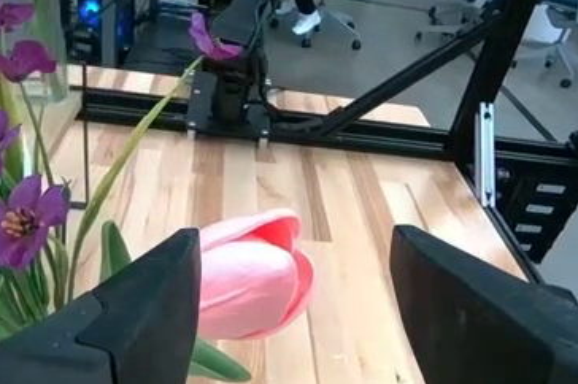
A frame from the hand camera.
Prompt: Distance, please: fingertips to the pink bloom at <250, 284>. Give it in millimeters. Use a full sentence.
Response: Measured at the fingertips, my distance to the pink bloom at <250, 284> is 35 millimetres.

